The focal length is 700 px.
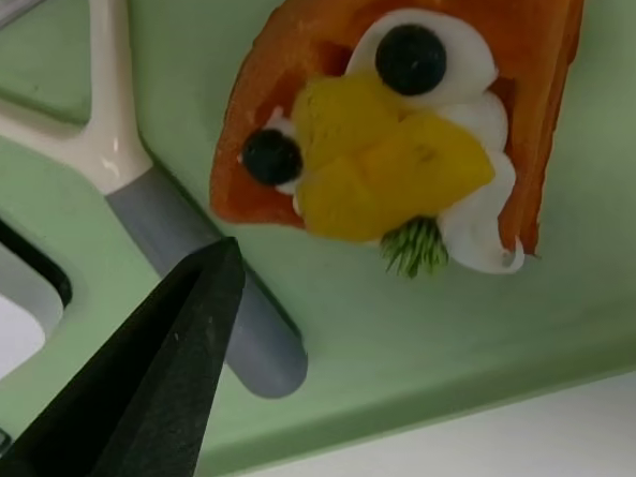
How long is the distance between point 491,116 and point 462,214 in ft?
0.071

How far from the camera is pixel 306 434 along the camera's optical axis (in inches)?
10.51

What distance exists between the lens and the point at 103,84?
19.7cm

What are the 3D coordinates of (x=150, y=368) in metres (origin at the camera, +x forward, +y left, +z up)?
(0.092, 0.021, -0.017)

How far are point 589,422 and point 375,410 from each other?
0.079 meters

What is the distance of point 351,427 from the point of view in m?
0.256

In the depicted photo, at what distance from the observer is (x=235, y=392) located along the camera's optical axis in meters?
0.268

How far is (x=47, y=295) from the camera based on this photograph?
0.786 ft

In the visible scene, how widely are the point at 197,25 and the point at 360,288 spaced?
0.090 meters

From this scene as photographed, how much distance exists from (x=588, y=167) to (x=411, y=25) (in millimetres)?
78

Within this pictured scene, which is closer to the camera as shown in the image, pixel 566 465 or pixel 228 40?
pixel 228 40

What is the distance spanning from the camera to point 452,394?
23.8 cm

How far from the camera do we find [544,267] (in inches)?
8.09

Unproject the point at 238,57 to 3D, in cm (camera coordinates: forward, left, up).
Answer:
(19.5, 2.0, 4.7)

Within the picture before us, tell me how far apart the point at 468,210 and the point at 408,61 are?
0.035 m

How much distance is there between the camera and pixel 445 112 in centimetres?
13.9

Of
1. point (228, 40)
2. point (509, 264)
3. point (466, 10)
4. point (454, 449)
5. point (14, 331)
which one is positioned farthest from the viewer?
point (454, 449)

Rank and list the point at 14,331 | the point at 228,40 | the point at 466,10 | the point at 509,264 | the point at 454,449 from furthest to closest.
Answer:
the point at 454,449 → the point at 14,331 → the point at 228,40 → the point at 509,264 → the point at 466,10

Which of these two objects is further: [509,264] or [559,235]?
[559,235]

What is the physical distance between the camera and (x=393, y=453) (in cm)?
27.1

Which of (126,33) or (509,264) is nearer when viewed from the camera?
(509,264)

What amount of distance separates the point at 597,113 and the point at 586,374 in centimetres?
8.7

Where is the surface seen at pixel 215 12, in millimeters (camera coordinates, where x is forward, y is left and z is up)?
(190, 25, 57)
